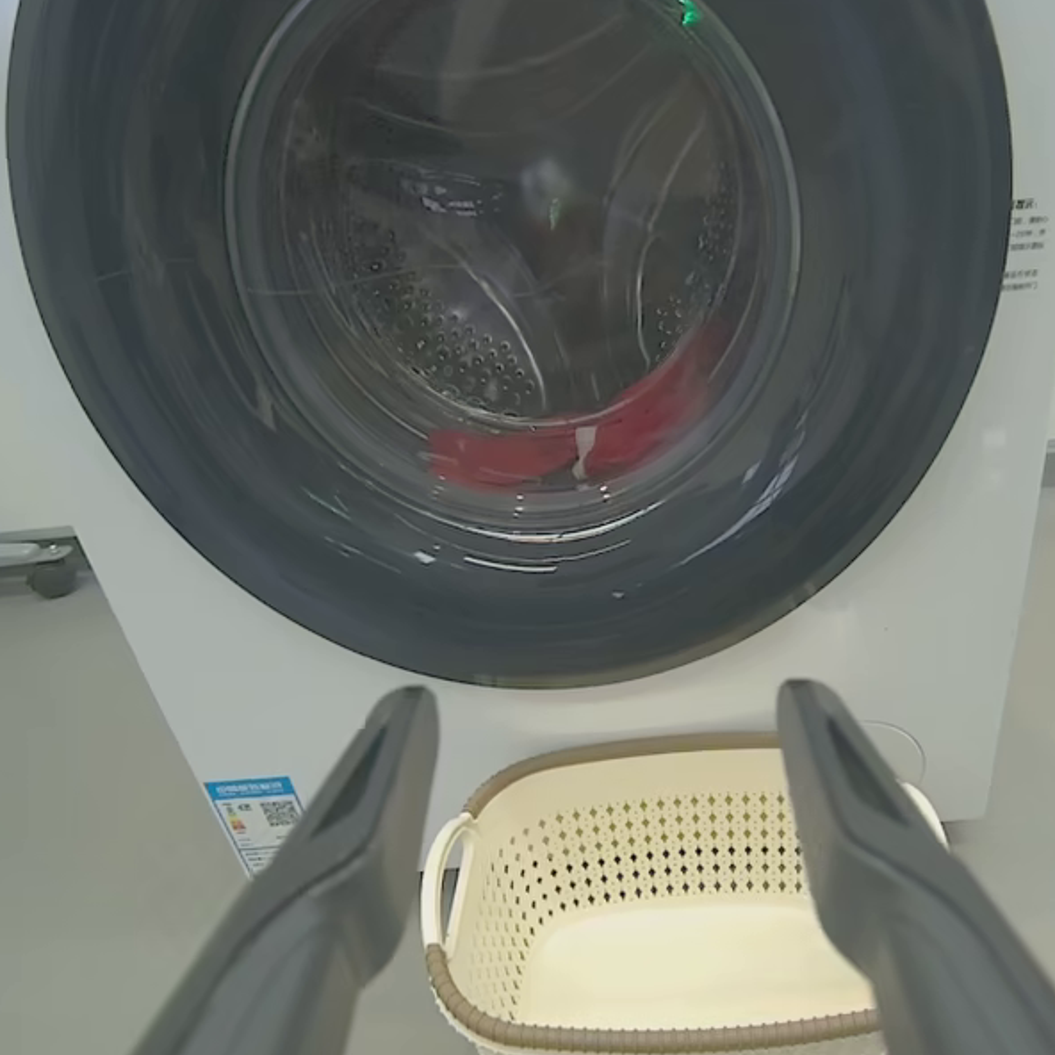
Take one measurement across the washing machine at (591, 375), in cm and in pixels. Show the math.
Actual span ~ 54.4 cm
Endpoints: (11, 375), (1052, 375)
Apparent span = 1052 - 11 = 1041 px
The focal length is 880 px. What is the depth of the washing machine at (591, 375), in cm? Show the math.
Depth = focal length * actual span / apparent span = 880 * 54.4 / 1041 = 46.0 cm
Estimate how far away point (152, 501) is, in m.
0.462
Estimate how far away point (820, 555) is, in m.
0.470
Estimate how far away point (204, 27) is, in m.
0.362
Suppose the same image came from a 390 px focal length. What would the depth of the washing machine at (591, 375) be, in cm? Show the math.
Depth = focal length * actual span / apparent span = 390 * 54.4 / 1041 = 20.4 cm
